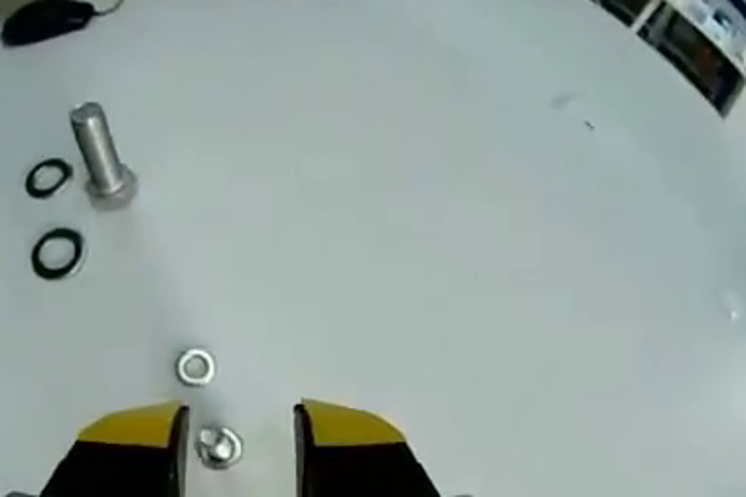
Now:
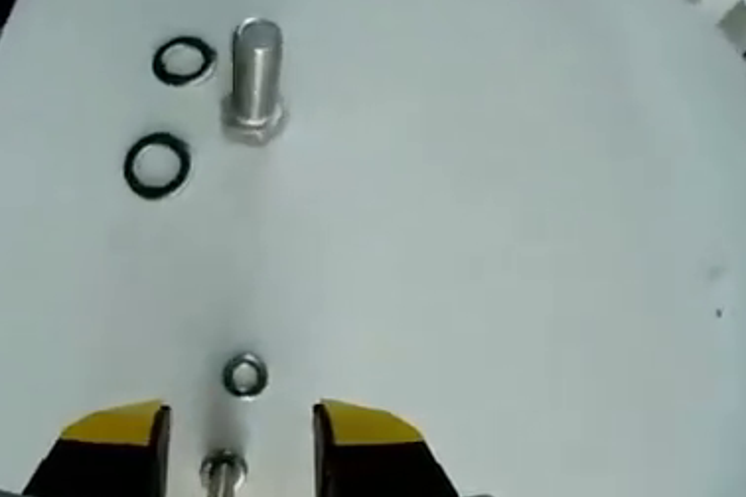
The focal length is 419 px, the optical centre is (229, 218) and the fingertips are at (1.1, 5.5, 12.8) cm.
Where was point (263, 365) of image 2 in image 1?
[206, 355]
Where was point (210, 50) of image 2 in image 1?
[66, 164]
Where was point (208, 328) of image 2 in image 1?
[145, 346]
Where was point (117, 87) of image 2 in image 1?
[4, 214]
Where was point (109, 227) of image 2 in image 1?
[37, 311]
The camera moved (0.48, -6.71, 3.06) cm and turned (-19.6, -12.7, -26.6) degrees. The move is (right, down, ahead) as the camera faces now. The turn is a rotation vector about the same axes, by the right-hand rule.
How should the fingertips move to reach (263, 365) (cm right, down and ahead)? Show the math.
Same point in image 1: (206, 355)
Lens distortion: small
Corrected for the turn = (206, 355) rotated by (19.6, 12.7, 26.6) degrees = (272, 209)
Disparity in y = 209 − 365 = -156 px
Pixels from centre = 209 − 218 = -9 px
Depth = (focal length × move down − pixels from centre × move ahead) ÷ disparity = (419 × (-6.71) − (-9) × 3.06) ÷ (-156) = (-2811.49 − (-27.54)) ÷ (-156) = -2783.95 ÷ (-156) = 17.8 cm
Right of the camera ≈ 1.5 cm
Down from the camera ≈ 6.5 cm
From the fingertips = (right, down, depth) − fingertips = (1.5, 6.5, 17.8) − (1.1, 5.5, 12.8) = (0.4, 1.0, 5.0) cm
If I closed now, would that point be between the fingertips? no
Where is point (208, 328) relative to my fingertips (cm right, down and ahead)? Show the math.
Same point in image 1: (145, 346)
Lens distortion: small
Corrected for the turn = (145, 346) rotated by (19.6, 12.7, 26.6) degrees = (224, 175)
Disparity in y = 175 − 328 = -153 px
Pixels from centre = 175 − 218 = -43 px
Depth = (focal length × move down − pixels from centre × move ahead) ÷ disparity = (419 × (-6.71) − (-43) × 3.06) ÷ (-153) = (-2811.49 − (-131.58)) ÷ (-153) = -2679.91 ÷ (-153) = 17.5 cm
Right of the camera = (x − centre x) × depth ÷ focal length = (208 − 229) × 17.5 ÷ 419 = -0.9 cm
Down from the camera = (y − centre y) × depth ÷ focal length = (328 − 218) × 17.5 ÷ 419 = 4.6 cm
From the fingertips = (right, down, depth) − fingertips = (-0.9, 4.6, 17.5) − (1.1, 5.5, 12.8) = (-2.0, -0.9, 4.7) cm
If I closed now, would that point be between the fingertips? no
